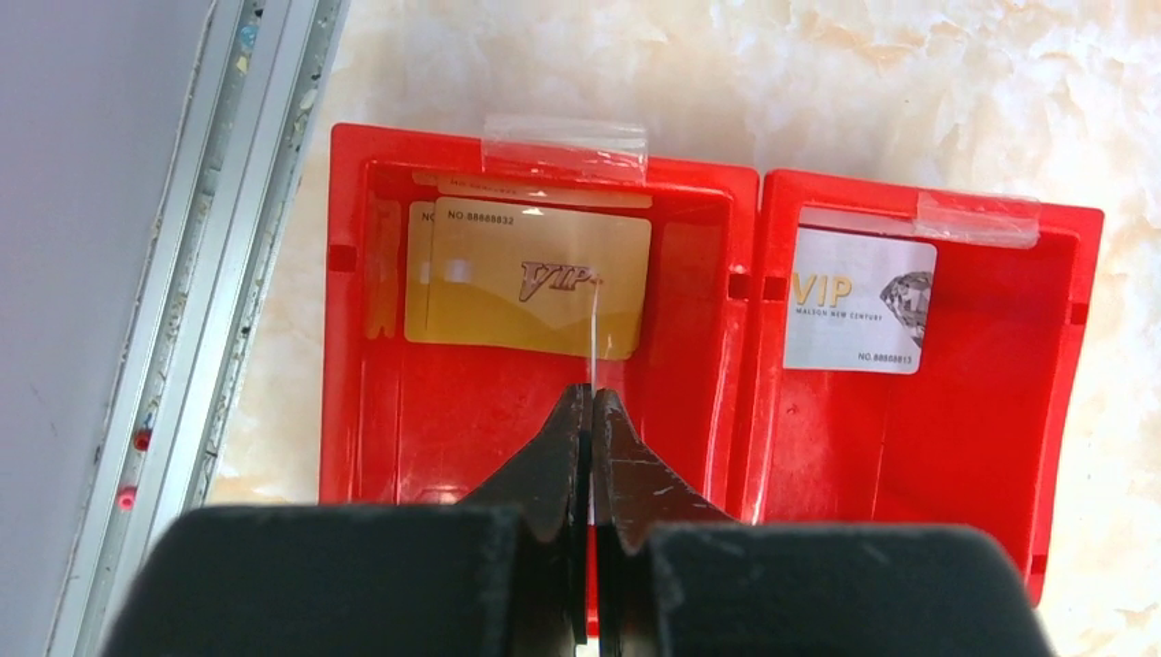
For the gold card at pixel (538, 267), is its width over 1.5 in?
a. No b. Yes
b
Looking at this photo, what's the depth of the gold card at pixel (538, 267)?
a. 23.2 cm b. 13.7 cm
a
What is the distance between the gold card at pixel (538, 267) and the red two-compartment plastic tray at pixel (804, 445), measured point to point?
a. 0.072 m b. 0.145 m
b
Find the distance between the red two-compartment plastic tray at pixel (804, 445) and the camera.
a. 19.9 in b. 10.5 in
b
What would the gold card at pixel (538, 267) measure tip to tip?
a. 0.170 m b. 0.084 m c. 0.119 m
b
